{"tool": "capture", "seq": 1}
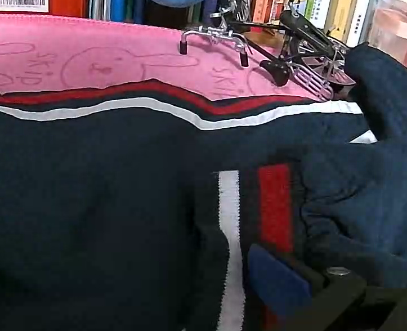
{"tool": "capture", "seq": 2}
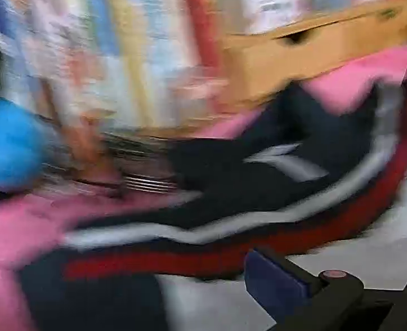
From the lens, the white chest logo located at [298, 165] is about 0.325 m away.
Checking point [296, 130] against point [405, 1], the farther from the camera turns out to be point [405, 1].
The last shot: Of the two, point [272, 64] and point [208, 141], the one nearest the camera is point [208, 141].
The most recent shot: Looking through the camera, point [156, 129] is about 0.526 m away.
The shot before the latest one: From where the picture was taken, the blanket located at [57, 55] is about 0.275 m away.
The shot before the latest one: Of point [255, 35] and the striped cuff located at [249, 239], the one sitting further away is point [255, 35].
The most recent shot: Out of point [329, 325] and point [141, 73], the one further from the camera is point [141, 73].
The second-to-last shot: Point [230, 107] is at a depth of 0.243 m.
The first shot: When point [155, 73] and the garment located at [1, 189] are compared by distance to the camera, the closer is the garment located at [1, 189].
